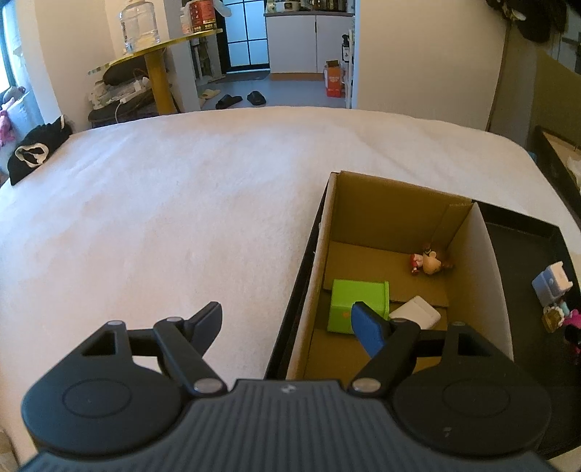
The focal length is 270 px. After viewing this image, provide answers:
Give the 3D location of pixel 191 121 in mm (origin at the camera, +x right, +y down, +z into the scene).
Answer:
(-260, -326, 644)

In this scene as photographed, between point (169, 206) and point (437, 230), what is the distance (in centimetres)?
37.5

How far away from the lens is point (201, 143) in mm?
543

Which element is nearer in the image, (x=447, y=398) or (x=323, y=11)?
(x=447, y=398)

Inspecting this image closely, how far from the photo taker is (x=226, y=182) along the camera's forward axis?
429 millimetres

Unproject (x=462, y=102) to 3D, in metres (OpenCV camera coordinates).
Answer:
(1.057, -0.848, 1.227)

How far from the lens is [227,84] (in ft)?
7.97

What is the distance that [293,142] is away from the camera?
0.52 metres

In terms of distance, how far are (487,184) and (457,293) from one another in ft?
1.05

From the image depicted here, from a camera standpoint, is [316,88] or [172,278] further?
[316,88]

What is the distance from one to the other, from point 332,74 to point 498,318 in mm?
2152

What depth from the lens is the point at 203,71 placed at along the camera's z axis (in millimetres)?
2623

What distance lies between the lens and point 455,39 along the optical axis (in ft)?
3.14

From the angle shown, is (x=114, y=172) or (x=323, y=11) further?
(x=323, y=11)

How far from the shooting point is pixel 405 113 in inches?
54.81

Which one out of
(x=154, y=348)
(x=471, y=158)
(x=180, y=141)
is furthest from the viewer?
(x=180, y=141)

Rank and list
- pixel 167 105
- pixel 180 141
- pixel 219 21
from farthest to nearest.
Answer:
pixel 219 21 → pixel 167 105 → pixel 180 141

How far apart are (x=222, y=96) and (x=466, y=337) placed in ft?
8.33

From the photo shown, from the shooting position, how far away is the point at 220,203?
1.283 feet

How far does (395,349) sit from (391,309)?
18.9 cm

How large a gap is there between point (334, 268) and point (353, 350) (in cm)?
9.2

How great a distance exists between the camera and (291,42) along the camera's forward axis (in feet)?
6.79

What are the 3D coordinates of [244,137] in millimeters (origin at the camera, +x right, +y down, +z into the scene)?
(-93, -223, 543)
